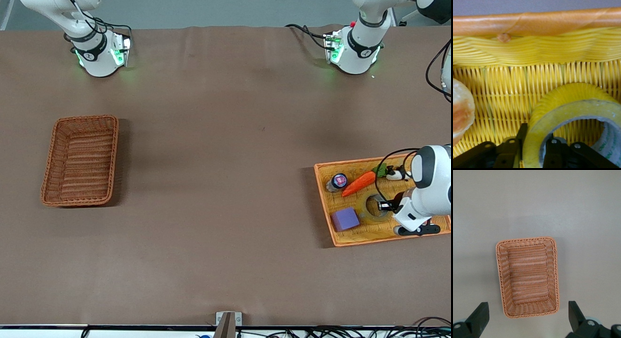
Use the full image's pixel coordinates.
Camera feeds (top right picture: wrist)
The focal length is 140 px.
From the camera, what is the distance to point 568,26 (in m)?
0.082

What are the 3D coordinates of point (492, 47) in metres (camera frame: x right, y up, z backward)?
(-0.034, 0.028, -0.107)

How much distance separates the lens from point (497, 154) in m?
0.109

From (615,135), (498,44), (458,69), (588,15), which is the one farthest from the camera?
(458,69)

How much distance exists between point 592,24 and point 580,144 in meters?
0.090

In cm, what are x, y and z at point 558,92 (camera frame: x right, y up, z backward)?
(2.2, -0.8, -13.6)

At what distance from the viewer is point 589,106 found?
105 millimetres

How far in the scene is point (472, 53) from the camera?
11.9 centimetres

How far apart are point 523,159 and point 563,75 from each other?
9.2cm

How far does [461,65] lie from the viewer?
0.148 m

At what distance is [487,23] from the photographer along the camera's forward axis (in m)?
0.084

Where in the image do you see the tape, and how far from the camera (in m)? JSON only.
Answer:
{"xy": [586, 104], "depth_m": 0.105}

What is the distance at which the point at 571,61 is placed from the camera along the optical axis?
5.67 inches

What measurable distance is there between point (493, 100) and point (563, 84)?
8.4 cm

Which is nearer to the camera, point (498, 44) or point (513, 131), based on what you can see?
point (498, 44)

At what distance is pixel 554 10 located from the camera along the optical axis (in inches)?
5.43

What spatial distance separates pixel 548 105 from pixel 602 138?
0.299ft

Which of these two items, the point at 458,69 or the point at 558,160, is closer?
the point at 558,160
